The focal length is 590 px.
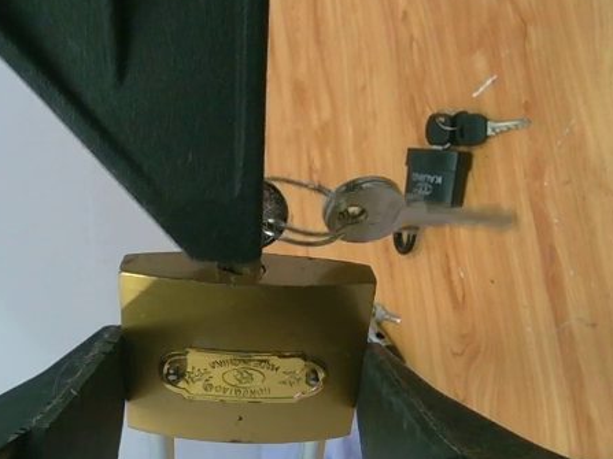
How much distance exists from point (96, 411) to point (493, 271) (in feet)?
1.434

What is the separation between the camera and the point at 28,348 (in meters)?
0.641

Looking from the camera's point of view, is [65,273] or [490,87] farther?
[65,273]

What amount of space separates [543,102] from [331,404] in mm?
397

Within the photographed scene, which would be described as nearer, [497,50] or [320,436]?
[320,436]

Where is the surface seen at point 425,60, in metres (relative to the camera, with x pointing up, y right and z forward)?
(0.156, 0.109, 0.578)

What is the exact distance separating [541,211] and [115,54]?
0.427m

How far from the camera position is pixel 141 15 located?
0.089 meters

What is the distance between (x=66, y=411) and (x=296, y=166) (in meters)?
0.681

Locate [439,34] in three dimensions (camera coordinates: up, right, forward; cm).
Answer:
(17.5, 11.8, 56.3)

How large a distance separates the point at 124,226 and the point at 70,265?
0.279ft

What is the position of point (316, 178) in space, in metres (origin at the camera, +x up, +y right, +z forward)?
(0.060, 0.010, 0.723)

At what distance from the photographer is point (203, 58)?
0.299ft

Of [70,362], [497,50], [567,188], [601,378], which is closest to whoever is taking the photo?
[70,362]

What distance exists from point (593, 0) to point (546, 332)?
9.28 inches

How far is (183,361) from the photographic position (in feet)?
0.426

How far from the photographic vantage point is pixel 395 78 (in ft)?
2.006

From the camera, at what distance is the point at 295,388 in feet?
0.436

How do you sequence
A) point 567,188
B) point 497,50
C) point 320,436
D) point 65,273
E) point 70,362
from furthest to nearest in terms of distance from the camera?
point 65,273 → point 497,50 → point 567,188 → point 320,436 → point 70,362

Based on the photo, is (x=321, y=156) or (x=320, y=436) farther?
(x=321, y=156)

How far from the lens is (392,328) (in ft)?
1.962

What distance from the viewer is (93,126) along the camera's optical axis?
9.1cm

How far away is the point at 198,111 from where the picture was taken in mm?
93
